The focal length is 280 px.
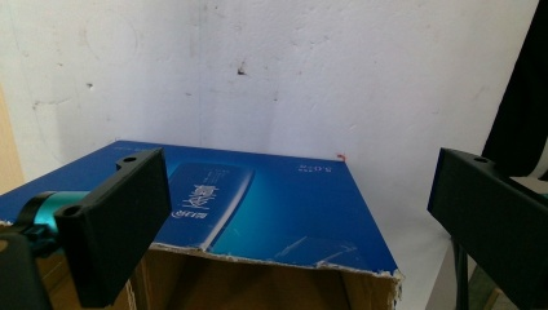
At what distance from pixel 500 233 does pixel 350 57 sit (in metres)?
0.224

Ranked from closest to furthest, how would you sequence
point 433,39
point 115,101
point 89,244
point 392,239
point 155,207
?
point 89,244 < point 155,207 < point 433,39 < point 115,101 < point 392,239

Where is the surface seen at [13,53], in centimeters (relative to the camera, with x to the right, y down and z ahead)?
(-25.4, -9.9, 27.2)

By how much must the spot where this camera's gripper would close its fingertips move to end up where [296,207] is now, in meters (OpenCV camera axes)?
(0.006, 0.030, 0.087)

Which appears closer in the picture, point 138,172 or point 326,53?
point 138,172

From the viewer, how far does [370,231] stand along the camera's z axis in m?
0.179

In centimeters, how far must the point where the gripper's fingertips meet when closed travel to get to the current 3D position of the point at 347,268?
6.7

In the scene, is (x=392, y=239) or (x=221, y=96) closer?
(x=221, y=96)

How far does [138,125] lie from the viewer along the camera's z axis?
0.962ft

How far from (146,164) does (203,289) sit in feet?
0.625

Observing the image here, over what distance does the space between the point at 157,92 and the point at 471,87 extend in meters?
0.309

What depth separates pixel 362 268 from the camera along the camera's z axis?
147 millimetres

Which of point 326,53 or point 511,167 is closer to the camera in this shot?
point 326,53

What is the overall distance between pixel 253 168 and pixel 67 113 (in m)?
0.207

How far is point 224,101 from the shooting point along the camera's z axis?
11.10 inches

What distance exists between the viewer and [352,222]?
0.188 metres

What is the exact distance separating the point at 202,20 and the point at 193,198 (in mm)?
166

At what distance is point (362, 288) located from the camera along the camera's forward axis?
0.207m

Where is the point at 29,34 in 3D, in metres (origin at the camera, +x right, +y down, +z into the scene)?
(-0.234, -0.116, 0.266)

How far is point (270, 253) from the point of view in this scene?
0.151 metres

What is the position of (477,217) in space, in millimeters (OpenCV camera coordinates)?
(58, 18, 79)

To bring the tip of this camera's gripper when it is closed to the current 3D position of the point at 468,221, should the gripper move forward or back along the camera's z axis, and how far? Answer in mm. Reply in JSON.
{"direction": "back", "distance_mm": 31}

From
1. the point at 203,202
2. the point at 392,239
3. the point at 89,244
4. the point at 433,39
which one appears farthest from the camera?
the point at 392,239

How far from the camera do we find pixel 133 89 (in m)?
0.281

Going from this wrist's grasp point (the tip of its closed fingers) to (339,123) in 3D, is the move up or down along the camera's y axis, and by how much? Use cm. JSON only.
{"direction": "up", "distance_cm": 4.0}

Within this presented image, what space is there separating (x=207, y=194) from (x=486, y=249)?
0.552 ft

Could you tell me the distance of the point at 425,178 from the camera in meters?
0.305
